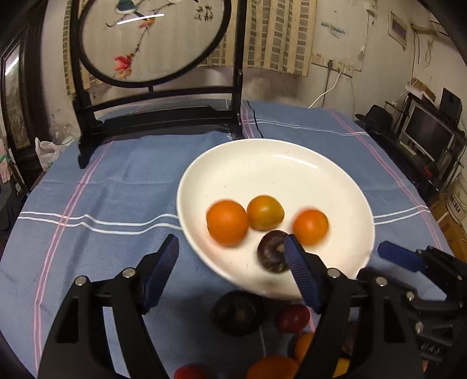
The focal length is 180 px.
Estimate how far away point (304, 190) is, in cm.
25.5
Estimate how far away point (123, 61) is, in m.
0.222
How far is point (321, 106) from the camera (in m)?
0.973
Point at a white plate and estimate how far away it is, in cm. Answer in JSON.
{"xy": [240, 170], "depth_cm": 27.2}
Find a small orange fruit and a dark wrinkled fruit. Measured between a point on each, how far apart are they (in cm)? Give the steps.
Small orange fruit: pixel (226, 217), depth ≈ 16.3 cm
Dark wrinkled fruit: pixel (237, 313), depth ≈ 12.2 cm
Offset across the image ≈ 7.6 cm
Depth offset = 16.3 − 12.2 = 4.1 cm
Total distance = √(offset across the image² + depth offset²) = √(7.6² + 4.1²) = 8.6 cm
